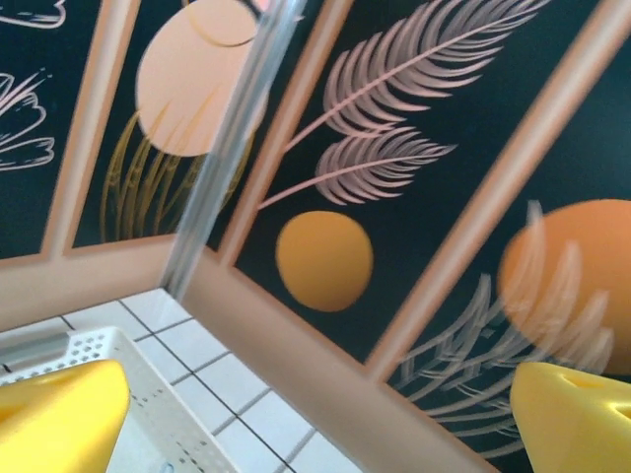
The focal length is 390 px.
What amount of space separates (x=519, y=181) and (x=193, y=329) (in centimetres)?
58.4

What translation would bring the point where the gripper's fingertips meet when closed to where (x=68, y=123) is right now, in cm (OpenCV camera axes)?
(-29.6, -17.3, 37.1)

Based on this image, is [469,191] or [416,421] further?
[416,421]

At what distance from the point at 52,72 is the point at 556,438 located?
1.725 ft

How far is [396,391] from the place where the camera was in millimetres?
640

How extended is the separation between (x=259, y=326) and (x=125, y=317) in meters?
0.235

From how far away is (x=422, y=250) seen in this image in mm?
595

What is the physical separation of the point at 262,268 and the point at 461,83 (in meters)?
0.448

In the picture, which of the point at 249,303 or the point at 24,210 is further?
the point at 249,303

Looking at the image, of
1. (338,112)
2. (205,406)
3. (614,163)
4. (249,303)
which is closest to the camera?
(614,163)

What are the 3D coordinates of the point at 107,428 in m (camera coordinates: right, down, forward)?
(-0.046, 0.043, 0.087)

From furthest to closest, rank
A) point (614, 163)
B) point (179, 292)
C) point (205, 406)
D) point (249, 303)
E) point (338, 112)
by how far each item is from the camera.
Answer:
point (179, 292)
point (249, 303)
point (338, 112)
point (205, 406)
point (614, 163)

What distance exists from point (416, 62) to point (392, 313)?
0.383 meters

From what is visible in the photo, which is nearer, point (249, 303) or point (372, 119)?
point (372, 119)

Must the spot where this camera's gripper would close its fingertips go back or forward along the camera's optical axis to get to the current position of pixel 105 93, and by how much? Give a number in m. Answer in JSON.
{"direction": "forward", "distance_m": 0.386}

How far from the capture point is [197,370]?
632mm

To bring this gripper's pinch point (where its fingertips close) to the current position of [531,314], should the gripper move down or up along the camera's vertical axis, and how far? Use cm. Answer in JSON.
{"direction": "down", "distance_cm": 7.2}

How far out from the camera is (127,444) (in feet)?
1.553

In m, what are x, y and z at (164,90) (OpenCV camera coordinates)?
(-0.212, -0.210, 0.549)

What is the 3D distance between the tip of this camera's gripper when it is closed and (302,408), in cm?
68.4

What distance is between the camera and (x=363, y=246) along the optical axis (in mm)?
638

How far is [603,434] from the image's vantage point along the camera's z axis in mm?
66

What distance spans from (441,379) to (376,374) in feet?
0.347

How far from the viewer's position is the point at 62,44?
1.355ft

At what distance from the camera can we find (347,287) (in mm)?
660

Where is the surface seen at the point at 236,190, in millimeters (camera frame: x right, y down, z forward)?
(-145, -90, 731)

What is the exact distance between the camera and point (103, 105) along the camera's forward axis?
19.20 inches
